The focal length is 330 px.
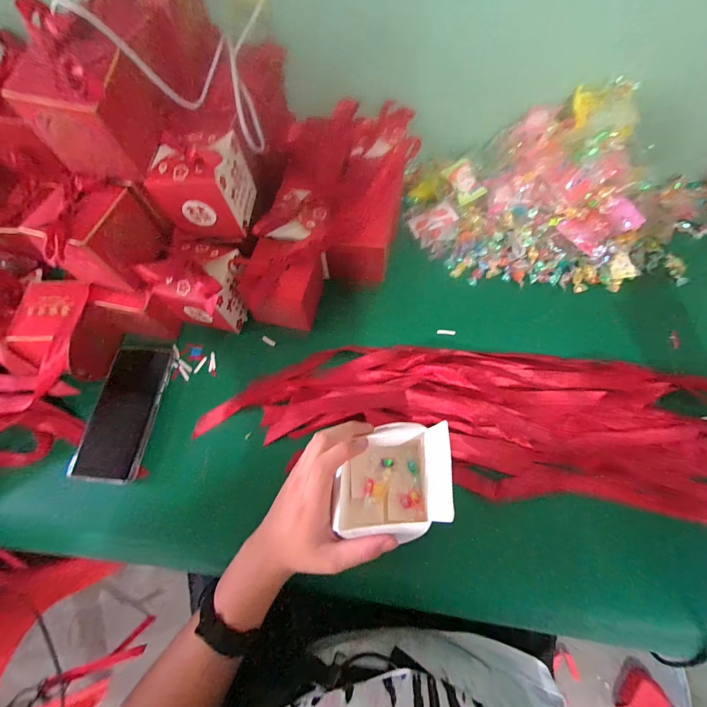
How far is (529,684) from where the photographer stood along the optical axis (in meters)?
0.38

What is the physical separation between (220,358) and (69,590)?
2.343 feet

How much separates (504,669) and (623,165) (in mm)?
632

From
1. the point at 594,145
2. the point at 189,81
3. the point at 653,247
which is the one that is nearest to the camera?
the point at 189,81

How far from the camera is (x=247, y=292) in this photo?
44.3 cm

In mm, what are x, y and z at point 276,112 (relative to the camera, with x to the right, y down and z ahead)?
(-107, -333, 446)

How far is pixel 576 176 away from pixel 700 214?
0.29m

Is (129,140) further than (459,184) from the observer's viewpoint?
No

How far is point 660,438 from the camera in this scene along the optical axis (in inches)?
14.29

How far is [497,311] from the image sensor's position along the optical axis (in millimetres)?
494

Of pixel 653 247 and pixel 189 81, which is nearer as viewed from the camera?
pixel 189 81

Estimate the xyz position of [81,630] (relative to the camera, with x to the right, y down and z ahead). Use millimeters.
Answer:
(-618, 627, 760)

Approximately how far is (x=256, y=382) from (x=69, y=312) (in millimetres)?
238

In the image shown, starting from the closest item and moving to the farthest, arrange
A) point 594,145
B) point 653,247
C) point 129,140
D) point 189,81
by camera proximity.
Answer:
point 129,140 < point 189,81 < point 594,145 < point 653,247

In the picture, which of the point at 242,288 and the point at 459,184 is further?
the point at 459,184

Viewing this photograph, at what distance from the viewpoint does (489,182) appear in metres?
0.51

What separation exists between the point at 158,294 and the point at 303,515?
0.31 metres

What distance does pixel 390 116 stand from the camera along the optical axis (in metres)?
0.49

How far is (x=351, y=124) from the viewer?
490mm

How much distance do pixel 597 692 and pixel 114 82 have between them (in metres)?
1.53

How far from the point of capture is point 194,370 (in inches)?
17.52

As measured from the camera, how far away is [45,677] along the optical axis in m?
0.70

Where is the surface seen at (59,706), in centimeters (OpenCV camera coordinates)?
(-62.4, 74.6, 71.4)
